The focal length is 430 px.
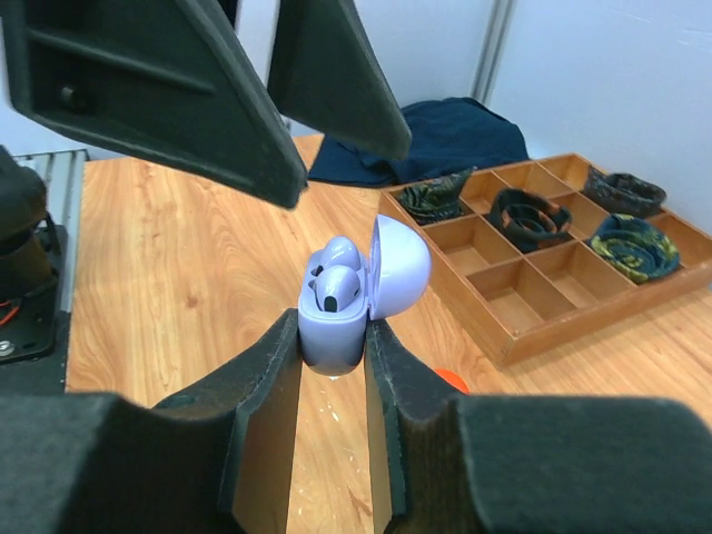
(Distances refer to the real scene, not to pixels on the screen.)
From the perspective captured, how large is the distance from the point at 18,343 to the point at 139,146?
380 mm

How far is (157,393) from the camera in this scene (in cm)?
37.4

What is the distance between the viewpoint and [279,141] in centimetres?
11.2

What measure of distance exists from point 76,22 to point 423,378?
12.8 cm

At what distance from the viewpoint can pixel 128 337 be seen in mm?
415

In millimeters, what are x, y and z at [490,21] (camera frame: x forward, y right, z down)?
(793, 254, -448)

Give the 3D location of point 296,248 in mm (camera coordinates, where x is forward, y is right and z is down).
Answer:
(532, -69, -19)

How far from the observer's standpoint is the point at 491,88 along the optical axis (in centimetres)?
85.7

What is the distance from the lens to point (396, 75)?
0.796 m

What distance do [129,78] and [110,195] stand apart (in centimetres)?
54.4

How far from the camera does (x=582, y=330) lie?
0.446m

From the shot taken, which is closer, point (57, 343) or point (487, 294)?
point (57, 343)

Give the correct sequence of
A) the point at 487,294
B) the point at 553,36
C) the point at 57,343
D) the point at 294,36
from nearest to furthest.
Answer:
1. the point at 294,36
2. the point at 57,343
3. the point at 487,294
4. the point at 553,36

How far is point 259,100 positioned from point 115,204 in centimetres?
55.3

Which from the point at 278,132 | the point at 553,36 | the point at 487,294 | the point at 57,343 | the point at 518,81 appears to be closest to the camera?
the point at 278,132

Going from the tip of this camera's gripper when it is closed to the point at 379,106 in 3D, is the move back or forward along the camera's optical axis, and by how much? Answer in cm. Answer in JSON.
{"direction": "forward", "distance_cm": 3.5}

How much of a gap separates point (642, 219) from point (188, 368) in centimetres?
52.8

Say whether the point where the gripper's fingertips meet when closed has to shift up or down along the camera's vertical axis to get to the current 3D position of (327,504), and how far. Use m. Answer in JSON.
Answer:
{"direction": "down", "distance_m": 0.158}

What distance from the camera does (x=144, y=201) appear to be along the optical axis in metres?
0.585

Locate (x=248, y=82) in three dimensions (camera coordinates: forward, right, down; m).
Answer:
(0.109, -0.026, -0.046)

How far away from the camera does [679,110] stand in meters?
0.550

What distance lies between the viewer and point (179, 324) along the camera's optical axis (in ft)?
1.419

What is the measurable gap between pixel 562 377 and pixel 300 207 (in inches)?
14.95

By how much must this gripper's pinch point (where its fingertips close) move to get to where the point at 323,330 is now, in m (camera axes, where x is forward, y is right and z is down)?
(-0.030, -0.002, -0.001)

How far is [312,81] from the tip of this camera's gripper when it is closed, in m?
0.111

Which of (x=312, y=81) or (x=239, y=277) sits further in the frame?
(x=239, y=277)

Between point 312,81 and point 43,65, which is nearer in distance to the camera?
point 43,65
